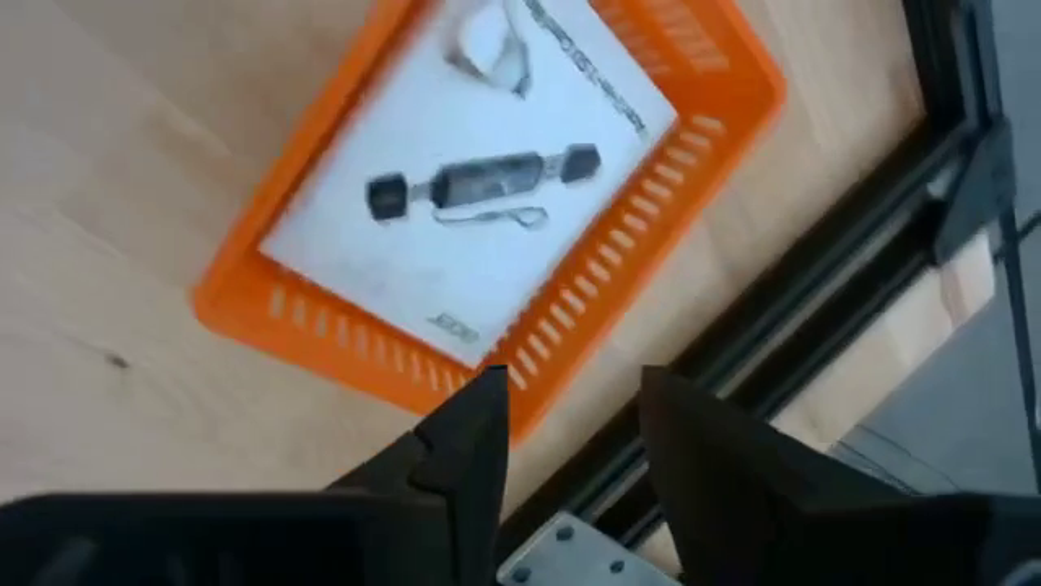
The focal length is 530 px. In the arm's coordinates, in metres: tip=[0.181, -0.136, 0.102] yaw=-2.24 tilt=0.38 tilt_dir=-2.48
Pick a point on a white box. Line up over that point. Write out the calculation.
White box: at (446, 279)
Spot straight below the gripper: (446, 228)
Offset right in the image: about -0.001 m
Offset up in the image: about -0.021 m
Image right, in the arm's axes = (cos(yaw), sin(yaw)) = (cos(-2.24), sin(-2.24)) = (-0.620, -0.784)
Image up, in the arm's axes = (-sin(yaw), cos(yaw)) = (0.784, -0.620)
Move = offset right * image right + offset up * image up = -0.001 * (-0.620, -0.784) + (-0.021) * (0.784, -0.620) = (-0.016, 0.014) m
Goal = tip + move = (0.181, -0.136) + (-0.016, 0.014) = (0.165, -0.122) m
Distance to move = sqrt((-0.016)^2 + 0.014^2) = 0.021 m
Lined up already (within 0.02 m)? 0.021 >= 0.02, so no
